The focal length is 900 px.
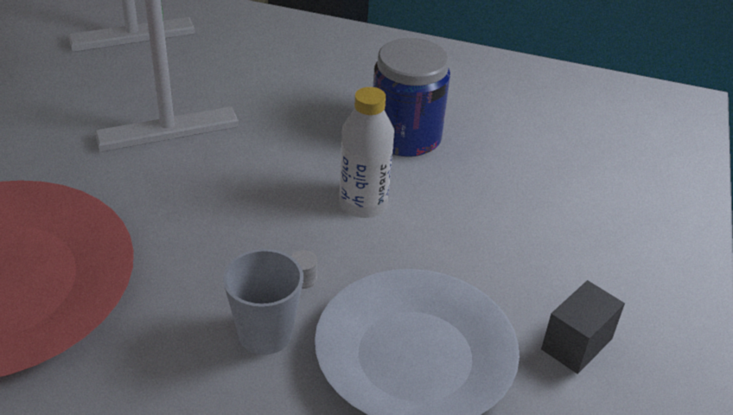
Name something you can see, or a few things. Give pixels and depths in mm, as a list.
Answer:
- block [582, 326]: 780 mm
- bottle [366, 156]: 891 mm
- jar [414, 92]: 963 mm
- plate [417, 345]: 813 mm

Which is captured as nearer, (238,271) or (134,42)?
(238,271)

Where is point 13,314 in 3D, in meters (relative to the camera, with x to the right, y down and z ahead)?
(-0.322, 0.097, 0.816)

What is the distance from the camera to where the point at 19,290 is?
0.839 meters

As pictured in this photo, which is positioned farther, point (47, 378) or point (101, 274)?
point (101, 274)

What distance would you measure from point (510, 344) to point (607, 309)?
92mm

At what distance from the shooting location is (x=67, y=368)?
77.8 centimetres

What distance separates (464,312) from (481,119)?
33.0cm

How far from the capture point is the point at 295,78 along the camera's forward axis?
113.8 centimetres

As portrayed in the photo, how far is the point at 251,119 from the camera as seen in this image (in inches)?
41.99

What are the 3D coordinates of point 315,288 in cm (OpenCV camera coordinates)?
(-5.0, 7.8, 86.5)

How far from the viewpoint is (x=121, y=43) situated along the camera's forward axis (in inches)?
46.18

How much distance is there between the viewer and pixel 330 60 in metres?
1.173

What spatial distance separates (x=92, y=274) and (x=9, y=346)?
4.09 inches

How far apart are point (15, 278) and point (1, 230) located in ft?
0.242

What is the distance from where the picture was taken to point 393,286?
0.851 meters

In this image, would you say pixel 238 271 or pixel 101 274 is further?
pixel 101 274

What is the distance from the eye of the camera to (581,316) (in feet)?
2.588
